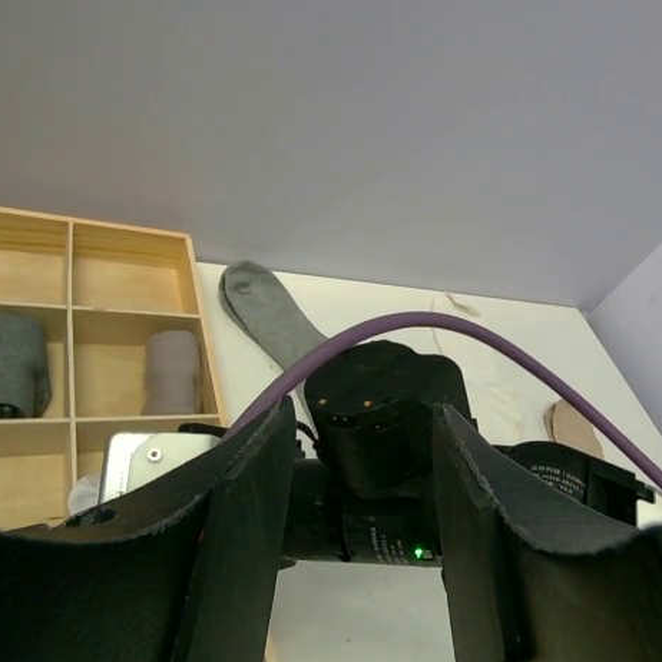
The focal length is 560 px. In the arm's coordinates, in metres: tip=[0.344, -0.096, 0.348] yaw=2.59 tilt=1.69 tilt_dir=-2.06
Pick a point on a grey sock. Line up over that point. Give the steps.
Grey sock: at (9, 364)
Spot straight below the gripper: below the image
Error right in the image ≈ -0.166 m
Error up in the image ≈ 0.188 m
Image right, in the arm's axes = (cos(yaw), sin(yaw)) = (cos(2.59), sin(2.59)) = (-0.852, 0.524)
Image up, in the arm's axes = (-sin(yaw), cos(yaw)) = (-0.524, -0.852)
Move = error right × image right + error up × image up = -0.166 × (-0.852, 0.524) + 0.188 × (-0.524, -0.852) = (0.043, -0.247) m
New position = tip + move = (0.344, -0.096) + (0.043, -0.247) = (0.387, -0.343) m
Length of the move = √(0.043² + (-0.247)²) = 0.251 m
Lined up to begin with (within 0.02 m)? 0.251 ≥ 0.02, so no
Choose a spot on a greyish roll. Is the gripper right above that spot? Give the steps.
Greyish roll: at (172, 351)
Spot straight below the gripper: below the image
Error right in the image ≈ -0.064 m
Error up in the image ≈ 0.251 m
Image right, in the arm's axes = (cos(yaw), sin(yaw)) = (cos(2.59), sin(2.59)) = (-0.852, 0.524)
Image up, in the arm's axes = (-sin(yaw), cos(yaw)) = (-0.524, -0.852)
Move = error right × image right + error up × image up = -0.064 × (-0.852, 0.524) + 0.251 × (-0.524, -0.852) = (-0.077, -0.247) m
New position = tip + move = (0.344, -0.096) + (-0.077, -0.247) = (0.267, -0.343) m
Length of the move = √((-0.077)² + (-0.247)²) = 0.259 m
Lined up (within 0.02 m)? 0.259 ≥ 0.02, so no
